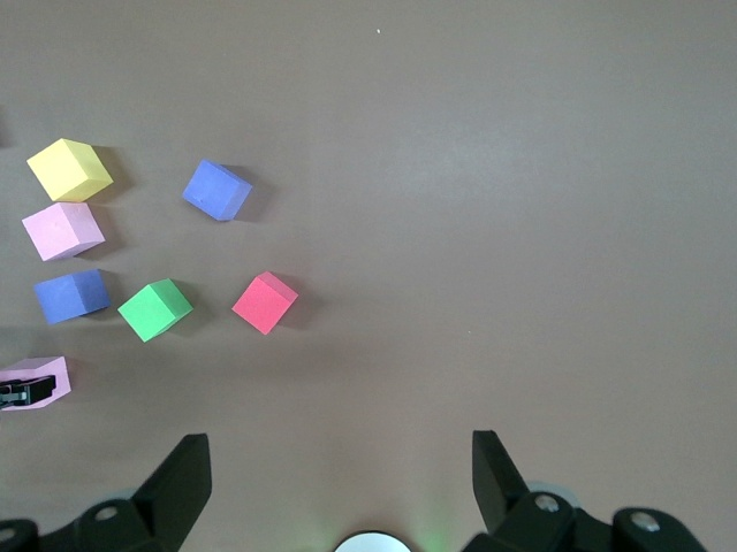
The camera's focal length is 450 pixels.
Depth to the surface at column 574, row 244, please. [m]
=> ~0.650 m
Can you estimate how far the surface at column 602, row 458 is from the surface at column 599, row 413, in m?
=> ~0.076 m
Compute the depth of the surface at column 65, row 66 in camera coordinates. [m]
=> ~0.638 m
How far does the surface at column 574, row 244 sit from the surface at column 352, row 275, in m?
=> ~0.328 m
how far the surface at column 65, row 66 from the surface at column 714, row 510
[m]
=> ~1.196 m
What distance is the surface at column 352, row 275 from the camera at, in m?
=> ~0.667 m
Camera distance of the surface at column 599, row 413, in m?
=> ~0.685 m
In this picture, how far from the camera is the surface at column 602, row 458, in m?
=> ~0.695 m
